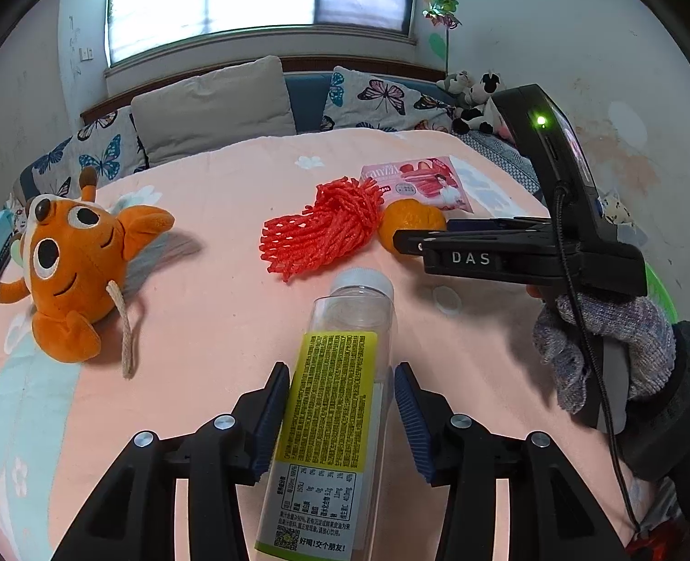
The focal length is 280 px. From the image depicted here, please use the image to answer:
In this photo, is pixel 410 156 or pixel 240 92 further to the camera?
pixel 240 92

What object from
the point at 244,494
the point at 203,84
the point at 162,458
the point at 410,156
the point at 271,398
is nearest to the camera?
the point at 162,458

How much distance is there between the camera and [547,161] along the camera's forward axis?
0.098 meters

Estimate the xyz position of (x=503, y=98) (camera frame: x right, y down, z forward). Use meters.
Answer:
(0.080, -0.093, 0.103)

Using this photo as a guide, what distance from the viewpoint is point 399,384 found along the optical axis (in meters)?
0.106

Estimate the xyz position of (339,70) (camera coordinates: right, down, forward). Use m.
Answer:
(-0.019, -0.874, 0.924)

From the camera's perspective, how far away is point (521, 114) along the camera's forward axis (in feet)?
0.326

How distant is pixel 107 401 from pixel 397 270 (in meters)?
0.250

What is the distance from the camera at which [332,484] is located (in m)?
0.074

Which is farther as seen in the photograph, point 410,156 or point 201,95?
point 201,95

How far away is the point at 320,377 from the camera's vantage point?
0.344ft

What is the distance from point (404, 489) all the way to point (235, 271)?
198 millimetres

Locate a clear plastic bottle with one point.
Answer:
[332,445]

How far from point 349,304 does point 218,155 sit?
38.1cm

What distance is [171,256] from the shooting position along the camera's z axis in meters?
0.228

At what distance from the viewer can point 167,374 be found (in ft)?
0.502

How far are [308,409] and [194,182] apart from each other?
342 mm

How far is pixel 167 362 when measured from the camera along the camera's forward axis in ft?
0.522
